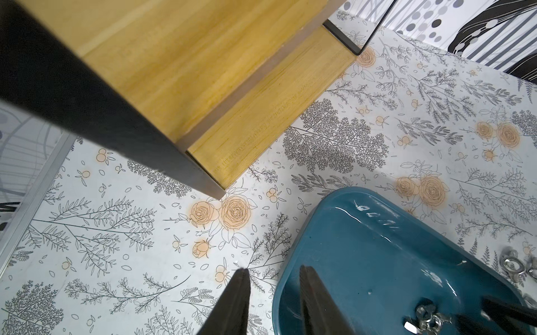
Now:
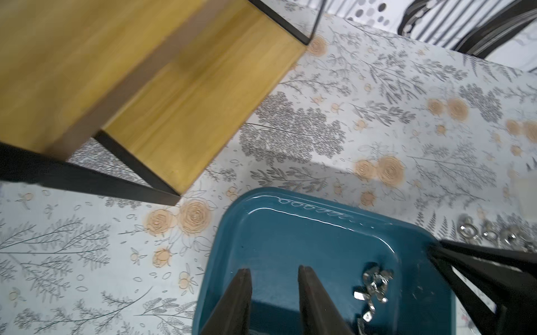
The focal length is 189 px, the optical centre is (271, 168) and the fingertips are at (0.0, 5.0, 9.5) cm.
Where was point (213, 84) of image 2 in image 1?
[263, 85]
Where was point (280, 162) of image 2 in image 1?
[321, 169]
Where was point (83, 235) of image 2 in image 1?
[131, 216]
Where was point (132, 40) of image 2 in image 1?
[255, 44]
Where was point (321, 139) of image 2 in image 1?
[364, 150]
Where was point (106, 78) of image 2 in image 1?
[232, 78]
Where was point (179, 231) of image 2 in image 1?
[220, 225]
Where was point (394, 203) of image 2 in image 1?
[434, 225]
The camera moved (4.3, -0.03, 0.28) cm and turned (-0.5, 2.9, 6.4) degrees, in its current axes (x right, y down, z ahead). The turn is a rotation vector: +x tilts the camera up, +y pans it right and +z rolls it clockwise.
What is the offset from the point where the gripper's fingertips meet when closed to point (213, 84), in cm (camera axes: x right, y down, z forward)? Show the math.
In image 1: (263, 85)
Lens distortion: small
Without the rotation = (263, 85) rotated by (0.5, -2.9, -6.4) degrees = (244, 85)
Parallax in x = 244 - 213 = 31 px
Pixels from centre = 244 - 271 = -27 px
Depth = (focal length * move right - pixels from centre * move ahead) / parallax = (189 * 4.3 - (-27) * 0.28) / 31 = (812.7 - (-7.56)) / 31 = 820.26 / 31 = 26.5 cm
Right of the camera: about -8.1 cm
Down from the camera: about -11.1 cm
From the fingertips = (right, down, depth) - fingertips = (-8.1, -11.1, 26.5) - (0.0, 5.0, 9.5) = (-8.1, -16.1, 17.0) cm
Would the fingertips close on that exact spot? no
